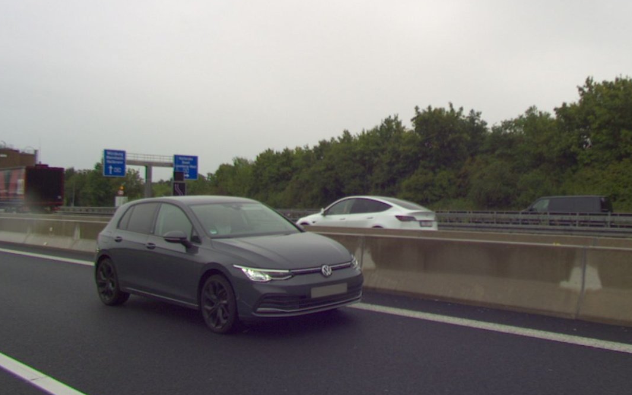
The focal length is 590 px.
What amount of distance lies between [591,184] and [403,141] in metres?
25.8

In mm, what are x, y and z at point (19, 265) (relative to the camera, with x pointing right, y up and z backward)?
(-6590, -1472, -14090)

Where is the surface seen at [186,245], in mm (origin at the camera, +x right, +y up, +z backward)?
(-1505, -545, -7216)

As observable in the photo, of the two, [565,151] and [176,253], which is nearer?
[176,253]

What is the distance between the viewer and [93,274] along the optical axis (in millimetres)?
8507

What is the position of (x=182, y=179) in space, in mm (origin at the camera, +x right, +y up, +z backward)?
(-16380, 2282, -76171)

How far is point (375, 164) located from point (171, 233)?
65.3m

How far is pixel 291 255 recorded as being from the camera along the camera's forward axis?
25.2 feet

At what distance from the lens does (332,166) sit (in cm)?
7660

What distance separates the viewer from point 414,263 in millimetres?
8394

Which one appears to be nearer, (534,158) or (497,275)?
(497,275)

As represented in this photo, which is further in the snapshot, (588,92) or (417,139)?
(417,139)

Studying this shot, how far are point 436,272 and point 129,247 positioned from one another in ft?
13.4

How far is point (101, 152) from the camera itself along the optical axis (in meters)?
81.9

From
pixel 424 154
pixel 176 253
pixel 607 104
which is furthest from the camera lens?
pixel 424 154

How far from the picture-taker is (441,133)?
62933 millimetres

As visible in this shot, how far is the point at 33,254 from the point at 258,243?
11.6 m

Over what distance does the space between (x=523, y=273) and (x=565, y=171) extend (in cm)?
4883

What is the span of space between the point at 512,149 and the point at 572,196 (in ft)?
44.0

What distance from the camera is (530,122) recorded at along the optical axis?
56151 mm

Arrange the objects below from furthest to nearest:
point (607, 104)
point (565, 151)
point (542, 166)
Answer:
point (542, 166) > point (565, 151) > point (607, 104)

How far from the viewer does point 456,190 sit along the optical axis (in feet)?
198

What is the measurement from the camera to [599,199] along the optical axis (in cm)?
4591
